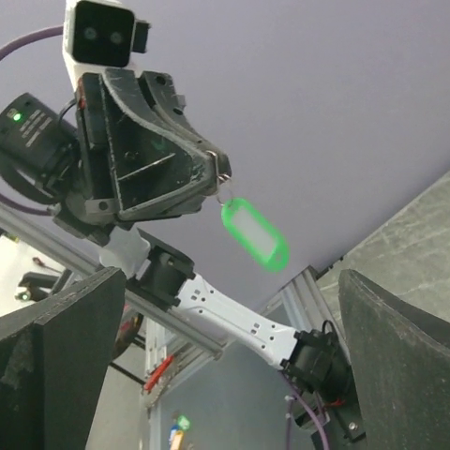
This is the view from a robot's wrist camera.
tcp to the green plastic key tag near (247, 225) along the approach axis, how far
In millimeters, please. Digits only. 55
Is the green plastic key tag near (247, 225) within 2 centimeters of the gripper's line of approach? no
